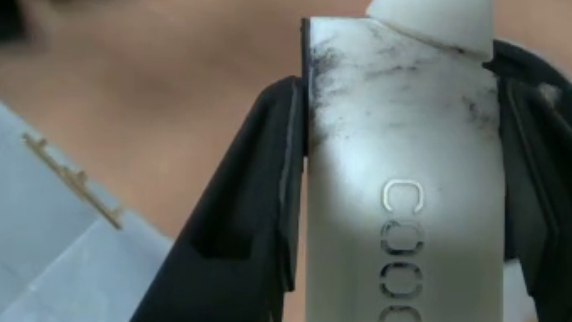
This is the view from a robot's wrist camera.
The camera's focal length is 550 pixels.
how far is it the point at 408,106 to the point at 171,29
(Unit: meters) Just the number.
0.594

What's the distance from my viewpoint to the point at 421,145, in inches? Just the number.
4.7

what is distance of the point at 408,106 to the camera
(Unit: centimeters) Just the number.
12.1

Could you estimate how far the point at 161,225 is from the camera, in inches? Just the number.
19.7

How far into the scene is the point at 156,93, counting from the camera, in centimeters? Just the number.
60.8

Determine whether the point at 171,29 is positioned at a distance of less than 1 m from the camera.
Yes

